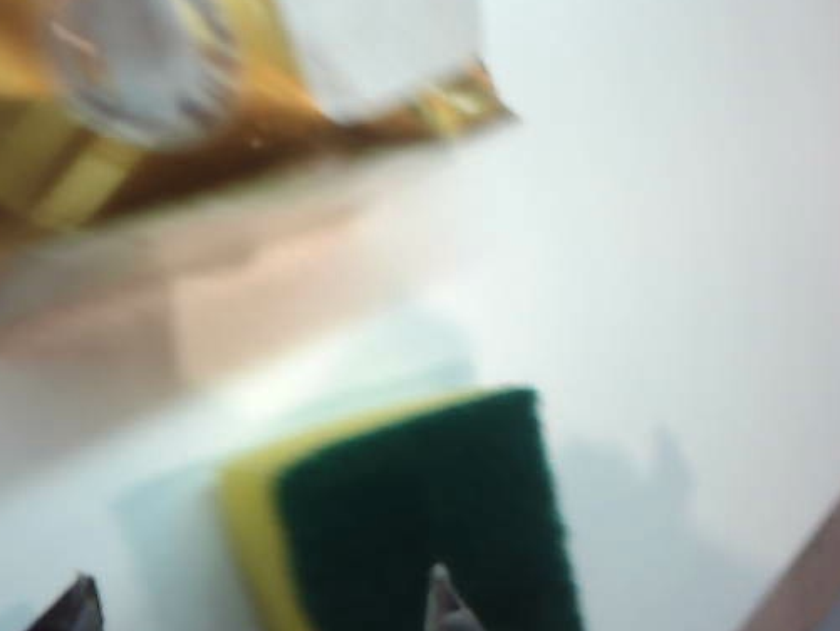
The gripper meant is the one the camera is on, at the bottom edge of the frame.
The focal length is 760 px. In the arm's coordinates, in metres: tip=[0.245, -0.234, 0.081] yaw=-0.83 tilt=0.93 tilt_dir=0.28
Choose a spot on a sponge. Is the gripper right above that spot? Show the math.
Sponge: pixel (431, 532)
Spot straight below the gripper: (123, 578)
Error right in the image ≈ 0.052 m
Error up in the image ≈ 0.009 m
Image right, in the arm's axes = (cos(yaw), sin(yaw)) = (cos(-0.83), sin(-0.83)) = (0.675, -0.738)
Image up, in the arm's axes = (-sin(yaw), cos(yaw)) = (0.738, 0.675)
Move = error right · image right + error up · image up = 0.052 · (0.675, -0.738) + 0.009 · (0.738, 0.675) = (0.042, -0.032) m
New position = tip + move = (0.245, -0.234) + (0.042, -0.032) = (0.287, -0.266) m
Length of the move = √(0.042² + (-0.032)²) = 0.053 m
Lined up (within 0.02 m)? 0.053 ≥ 0.02, so no
